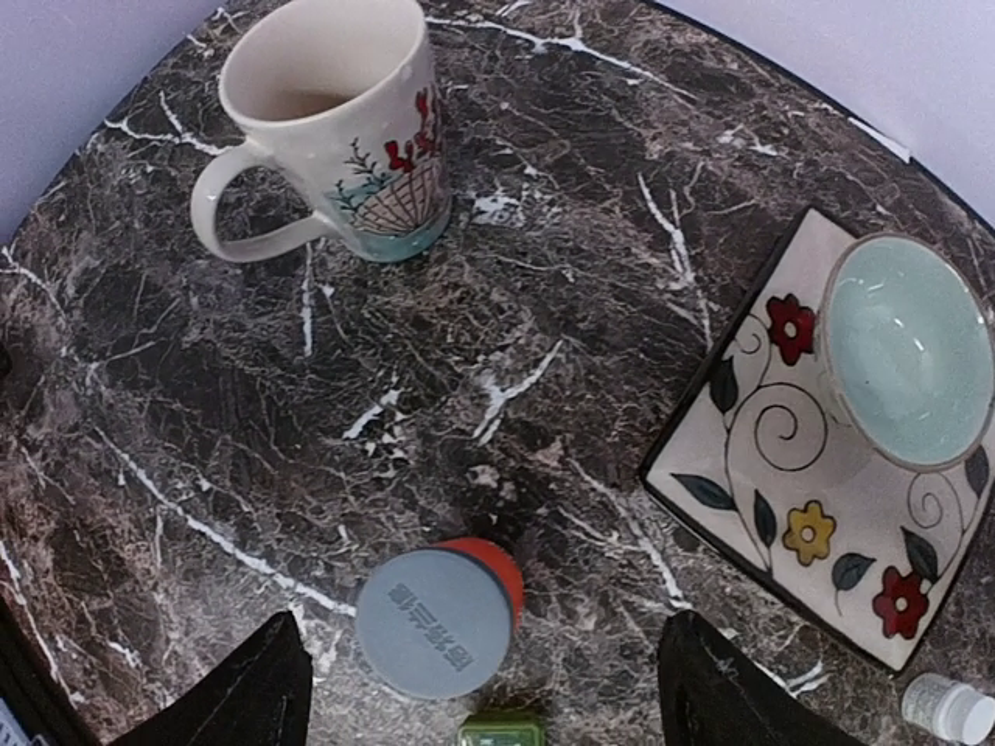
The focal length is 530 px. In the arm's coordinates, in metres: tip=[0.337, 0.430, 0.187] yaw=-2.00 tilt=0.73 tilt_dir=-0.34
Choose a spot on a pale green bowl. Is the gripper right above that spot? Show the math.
Pale green bowl: pixel (904, 330)
Where the gripper would land: (501, 599)
Gap right in the image ≈ 0.219 m
Gap up in the image ≈ 0.110 m
Image right, in the arm's axes = (cos(yaw), sin(yaw)) = (cos(-2.00), sin(-2.00)) = (-0.416, -0.909)
Image up, in the arm's axes = (-sin(yaw), cos(yaw)) = (0.909, -0.416)
Move = gap right × image right + gap up × image up = 0.219 × (-0.416, -0.909) + 0.110 × (0.909, -0.416) = (0.009, -0.245) m
Goal = tip + move = (0.337, 0.430) + (0.009, -0.245) = (0.346, 0.185) m
Length of the move = √(0.009² + (-0.245)²) = 0.245 m
Lined up (within 0.02 m)? 0.245 ≥ 0.02, so no
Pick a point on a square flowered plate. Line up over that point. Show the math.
Square flowered plate: pixel (858, 540)
Where the gripper would land: (501, 599)
Gap right in the image ≈ 0.194 m
Gap up in the image ≈ 0.002 m
Image right, in the arm's axes = (cos(yaw), sin(yaw)) = (cos(-2.00), sin(-2.00)) = (-0.416, -0.909)
Image up, in the arm's axes = (-sin(yaw), cos(yaw)) = (0.909, -0.416)
Move = gap right × image right + gap up × image up = 0.194 × (-0.416, -0.909) + 0.002 × (0.909, -0.416) = (-0.079, -0.177) m
Goal = tip + move = (0.337, 0.430) + (-0.079, -0.177) = (0.258, 0.253) m
Length of the move = √((-0.079)² + (-0.177)²) = 0.194 m
Lined up before the move (within 0.02 m)? 0.194 ≥ 0.02, so no
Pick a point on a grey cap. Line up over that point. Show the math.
Grey cap: pixel (432, 614)
Where the gripper would land: (501, 599)
Gap right in the image ≈ -0.022 m
Gap up in the image ≈ -0.006 m
Image right, in the arm's axes = (cos(yaw), sin(yaw)) = (cos(-2.00), sin(-2.00)) = (-0.416, -0.909)
Image up, in the arm's axes = (-sin(yaw), cos(yaw)) = (0.909, -0.416)
Move = gap right × image right + gap up × image up = -0.022 × (-0.416, -0.909) + (-0.006) × (0.909, -0.416) = (0.004, 0.022) m
Goal = tip + move = (0.337, 0.430) + (0.004, 0.022) = (0.341, 0.452) m
Length of the move = √(0.004² + 0.022²) = 0.022 m
Lined up before the move (within 0.02 m)? 0.022 ≥ 0.02, so no
